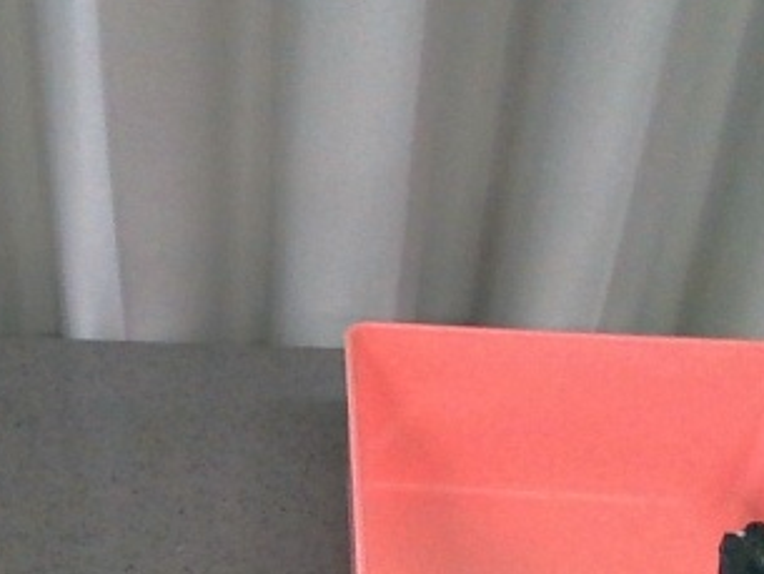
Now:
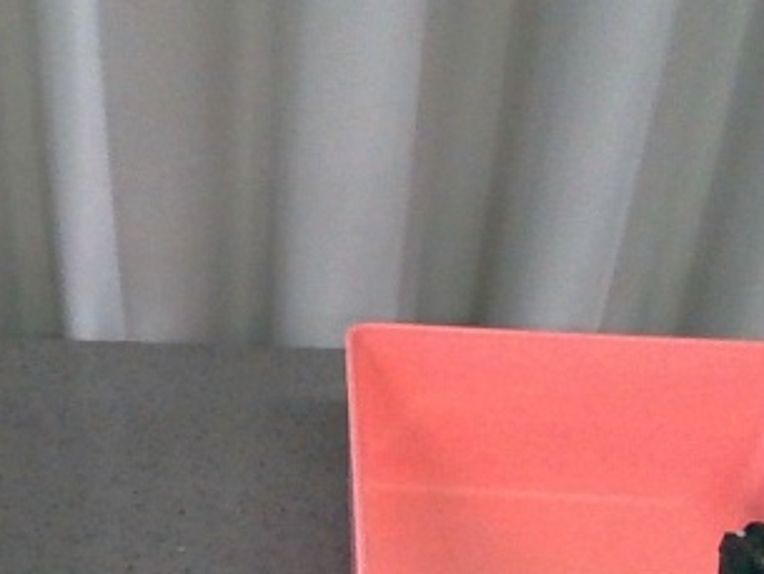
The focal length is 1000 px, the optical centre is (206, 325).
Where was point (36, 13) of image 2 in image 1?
[36, 13]
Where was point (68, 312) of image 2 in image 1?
[68, 311]
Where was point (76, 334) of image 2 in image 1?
[75, 333]
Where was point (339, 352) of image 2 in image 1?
[338, 351]
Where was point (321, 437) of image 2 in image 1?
[321, 436]
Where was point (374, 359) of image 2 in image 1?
[373, 359]
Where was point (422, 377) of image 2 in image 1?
[421, 376]
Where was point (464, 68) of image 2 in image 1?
[463, 68]
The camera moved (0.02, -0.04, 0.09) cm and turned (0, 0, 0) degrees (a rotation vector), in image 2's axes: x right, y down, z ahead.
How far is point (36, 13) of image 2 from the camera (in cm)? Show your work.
In image 1: (36, 13)
Lens distortion: small
With the camera's turn undone = (36, 13) rotated by (0, 0, 0) degrees = (36, 13)
Disparity in x = 36 − 36 = 0 px, too small to triangulate
Estimated depth ≈ 65.1 cm
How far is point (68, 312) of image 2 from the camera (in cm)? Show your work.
In image 1: (68, 311)
Lens distortion: small
With the camera's turn undone = (68, 311) rotated by (0, 0, 0) degrees = (68, 311)
Disparity in y = 311 − 312 = -1 px, too small to triangulate
Estimated depth ≈ 75.2 cm
